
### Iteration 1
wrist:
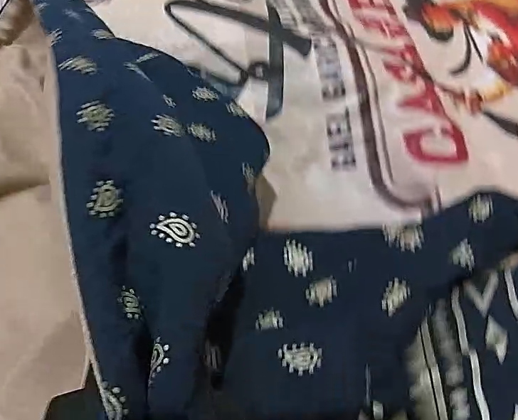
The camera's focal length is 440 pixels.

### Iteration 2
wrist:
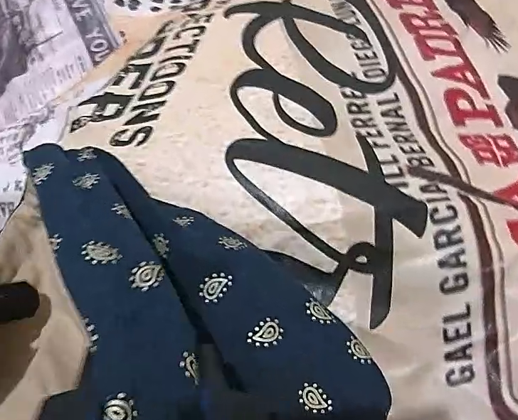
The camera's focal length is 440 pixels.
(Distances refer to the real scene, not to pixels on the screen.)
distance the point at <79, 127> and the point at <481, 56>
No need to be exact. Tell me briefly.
~0.25 m
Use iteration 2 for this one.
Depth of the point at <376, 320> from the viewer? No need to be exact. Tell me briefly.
Close to 0.17 m.
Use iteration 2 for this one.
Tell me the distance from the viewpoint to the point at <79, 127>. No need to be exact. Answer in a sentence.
It's roughly 0.24 m from the lens.
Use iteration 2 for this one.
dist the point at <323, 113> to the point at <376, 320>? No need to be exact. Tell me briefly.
Somewhere around 0.10 m.
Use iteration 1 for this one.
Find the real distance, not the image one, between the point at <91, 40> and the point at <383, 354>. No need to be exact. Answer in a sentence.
It's about 0.15 m.
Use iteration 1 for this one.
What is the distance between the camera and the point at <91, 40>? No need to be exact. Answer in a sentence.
It's 0.14 m away.
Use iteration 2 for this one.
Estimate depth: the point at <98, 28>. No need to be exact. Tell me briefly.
0.37 m.
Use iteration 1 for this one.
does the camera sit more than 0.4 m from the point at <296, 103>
no
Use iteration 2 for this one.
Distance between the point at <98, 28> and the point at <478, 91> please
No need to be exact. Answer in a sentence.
The distance is about 0.33 m.
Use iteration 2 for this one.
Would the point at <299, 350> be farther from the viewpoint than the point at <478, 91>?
no
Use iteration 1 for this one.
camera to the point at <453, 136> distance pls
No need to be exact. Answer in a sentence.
I'd say 0.22 m.
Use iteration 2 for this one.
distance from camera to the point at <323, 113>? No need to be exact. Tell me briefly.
Close to 0.21 m.
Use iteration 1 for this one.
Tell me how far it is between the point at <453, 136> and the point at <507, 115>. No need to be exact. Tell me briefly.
Looks like 0.06 m.
